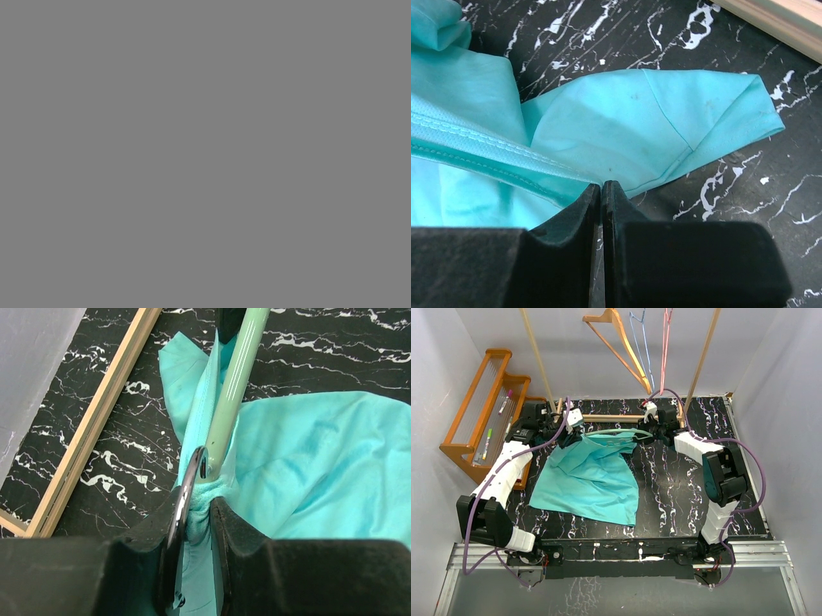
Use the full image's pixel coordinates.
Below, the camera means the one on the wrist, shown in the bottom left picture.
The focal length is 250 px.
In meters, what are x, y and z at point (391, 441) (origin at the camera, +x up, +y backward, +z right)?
(0.028, -0.315, 0.241)

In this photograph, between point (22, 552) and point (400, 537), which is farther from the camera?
point (400, 537)

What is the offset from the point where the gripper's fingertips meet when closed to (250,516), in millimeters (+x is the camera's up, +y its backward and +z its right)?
(-51, -183, 67)

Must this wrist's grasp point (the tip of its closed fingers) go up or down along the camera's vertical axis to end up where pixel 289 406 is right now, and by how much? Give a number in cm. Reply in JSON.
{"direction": "up", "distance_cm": 10.0}

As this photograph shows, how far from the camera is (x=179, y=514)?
10.3cm

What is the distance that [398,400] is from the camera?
1.114 feet

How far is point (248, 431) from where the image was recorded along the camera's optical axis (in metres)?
0.35

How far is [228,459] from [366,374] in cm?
32.7

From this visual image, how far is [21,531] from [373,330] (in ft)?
2.02

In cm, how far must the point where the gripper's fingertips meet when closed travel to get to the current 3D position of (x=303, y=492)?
22.1

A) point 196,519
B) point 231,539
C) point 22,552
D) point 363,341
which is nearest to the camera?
point 22,552

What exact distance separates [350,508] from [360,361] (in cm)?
21.4

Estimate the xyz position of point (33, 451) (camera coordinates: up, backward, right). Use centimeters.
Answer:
(2.2, -44.9, -30.2)

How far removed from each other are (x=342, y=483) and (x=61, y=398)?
48.4cm

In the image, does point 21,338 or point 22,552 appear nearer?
point 22,552

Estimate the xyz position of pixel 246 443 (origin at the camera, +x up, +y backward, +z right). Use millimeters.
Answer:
(29, -352, 63)

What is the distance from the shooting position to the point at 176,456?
0.39 metres

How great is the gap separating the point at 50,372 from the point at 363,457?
54.4 cm

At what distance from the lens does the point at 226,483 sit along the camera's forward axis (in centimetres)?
14.4

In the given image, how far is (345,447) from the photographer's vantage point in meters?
0.32

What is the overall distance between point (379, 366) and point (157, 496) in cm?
37.4

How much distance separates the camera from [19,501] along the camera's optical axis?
1.422 feet

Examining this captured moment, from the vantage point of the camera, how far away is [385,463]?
318 millimetres

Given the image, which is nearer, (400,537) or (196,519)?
(196,519)

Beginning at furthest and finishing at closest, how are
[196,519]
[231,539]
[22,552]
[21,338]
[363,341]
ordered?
[21,338] → [363,341] → [196,519] → [231,539] → [22,552]

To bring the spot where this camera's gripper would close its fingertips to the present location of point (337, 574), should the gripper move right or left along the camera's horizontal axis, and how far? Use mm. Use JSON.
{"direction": "right", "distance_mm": 19}

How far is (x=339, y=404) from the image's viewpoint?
0.34m
